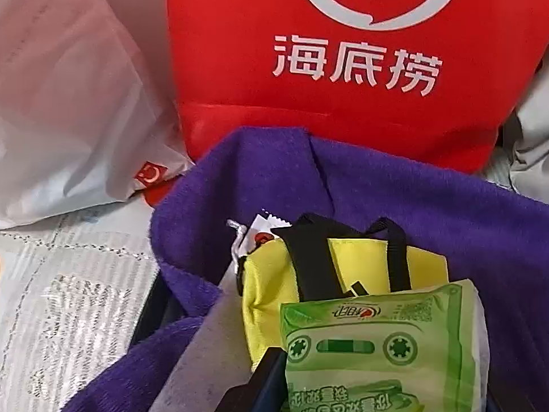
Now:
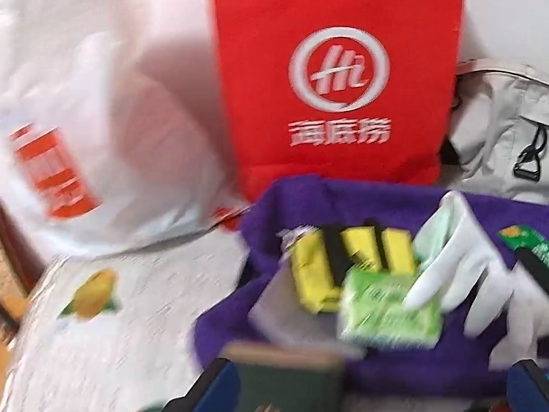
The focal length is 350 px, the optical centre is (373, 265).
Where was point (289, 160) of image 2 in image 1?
[264, 100]
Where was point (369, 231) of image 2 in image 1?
[379, 248]
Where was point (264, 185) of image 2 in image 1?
[217, 136]
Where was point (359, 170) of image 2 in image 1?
[373, 133]
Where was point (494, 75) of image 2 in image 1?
out of view
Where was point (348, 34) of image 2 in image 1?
out of view
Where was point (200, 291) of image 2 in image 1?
[95, 311]
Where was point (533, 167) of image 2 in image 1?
out of view
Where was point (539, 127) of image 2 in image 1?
out of view
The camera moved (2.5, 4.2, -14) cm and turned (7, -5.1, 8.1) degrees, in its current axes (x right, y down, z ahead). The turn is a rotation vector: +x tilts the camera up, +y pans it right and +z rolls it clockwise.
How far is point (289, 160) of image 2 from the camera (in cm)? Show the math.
Same point in image 1: (264, 100)
Lens distortion: too large to triangulate
Depth by eye: about 34.7 cm
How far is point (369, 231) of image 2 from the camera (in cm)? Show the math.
Same point in image 1: (379, 248)
Lens distortion: small
Corrected for the turn = (379, 248) rotated by (-7, 5.1, -8.1) degrees = (411, 288)
Shift in y = 288 - 231 = 57 px
Pixels from centre = 288 - 265 = 23 px
Depth = (focal length * move down - pixels from centre * move ahead) / shift = (350 * 4.2 - 23 * (-14)) / 57 = (1470 - (-322)) / 57 = 1792 / 57 = 31.4 cm
